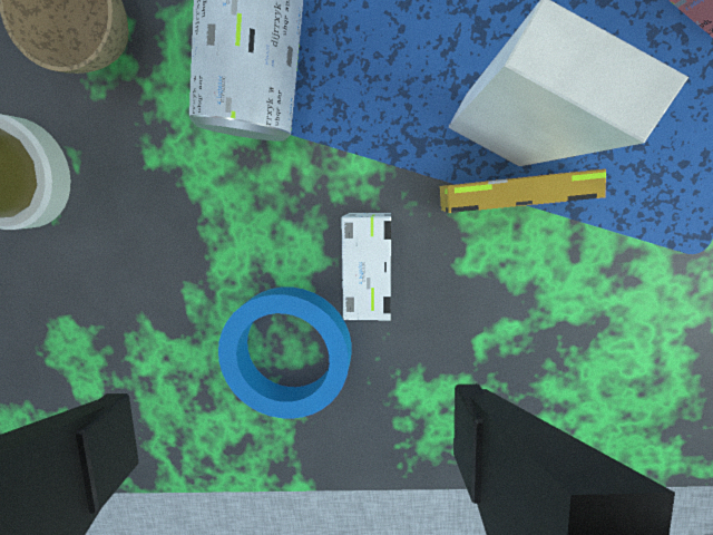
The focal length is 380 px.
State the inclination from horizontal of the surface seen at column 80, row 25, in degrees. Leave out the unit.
0
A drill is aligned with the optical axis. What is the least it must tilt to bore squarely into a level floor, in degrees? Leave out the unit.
13
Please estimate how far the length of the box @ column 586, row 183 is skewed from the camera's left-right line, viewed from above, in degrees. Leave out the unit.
6
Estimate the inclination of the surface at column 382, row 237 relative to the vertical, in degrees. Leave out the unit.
90
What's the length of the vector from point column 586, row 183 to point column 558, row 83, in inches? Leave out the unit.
4.9
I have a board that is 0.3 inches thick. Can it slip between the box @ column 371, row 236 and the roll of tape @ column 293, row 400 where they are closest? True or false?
true
